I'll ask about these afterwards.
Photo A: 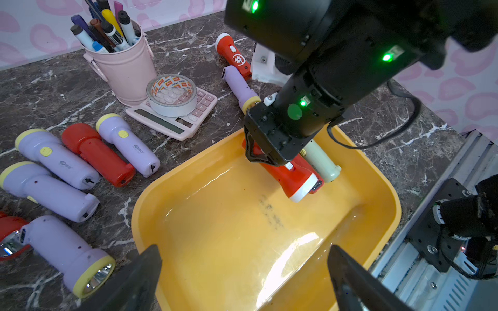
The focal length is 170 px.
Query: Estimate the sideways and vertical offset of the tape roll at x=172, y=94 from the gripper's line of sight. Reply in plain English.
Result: Go 5.9 inches left and 1.1 inches up.
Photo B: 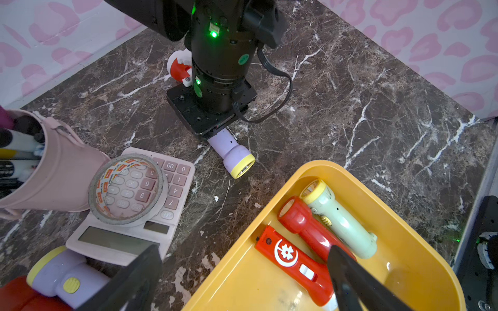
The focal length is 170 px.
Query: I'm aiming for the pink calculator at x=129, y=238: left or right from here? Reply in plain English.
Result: From what I can see, left.
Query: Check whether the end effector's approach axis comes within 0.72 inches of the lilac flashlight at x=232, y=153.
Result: no
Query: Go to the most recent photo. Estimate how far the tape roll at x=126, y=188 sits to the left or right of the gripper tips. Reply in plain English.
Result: Looks like 6.7 inches left.
